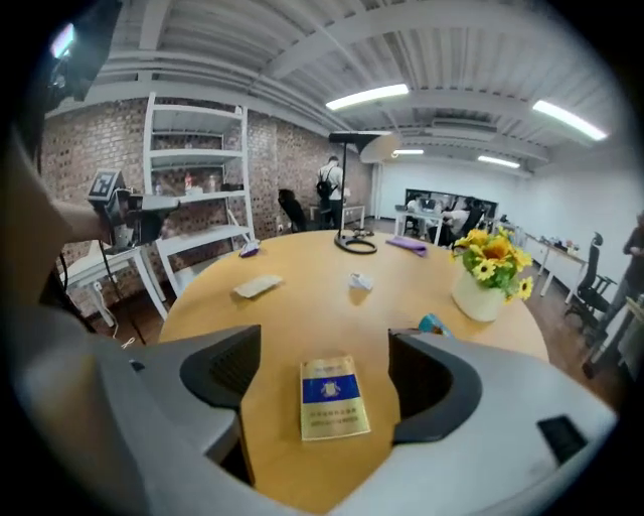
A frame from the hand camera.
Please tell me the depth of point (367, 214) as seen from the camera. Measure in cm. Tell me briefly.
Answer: Depth: 590.7 cm.
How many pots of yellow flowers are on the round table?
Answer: One
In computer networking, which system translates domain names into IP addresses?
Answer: The Domain Name System (DNS)
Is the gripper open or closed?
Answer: The gripper is open.
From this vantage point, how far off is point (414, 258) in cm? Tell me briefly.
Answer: About 48.4 cm.
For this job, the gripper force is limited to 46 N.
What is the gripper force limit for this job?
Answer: The gripper force limit is 46 N.
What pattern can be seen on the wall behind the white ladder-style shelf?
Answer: A brick pattern
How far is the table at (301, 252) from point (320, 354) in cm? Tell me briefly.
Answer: Approximately 39.0 cm.
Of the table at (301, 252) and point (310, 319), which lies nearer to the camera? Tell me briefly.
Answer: Point (310, 319).
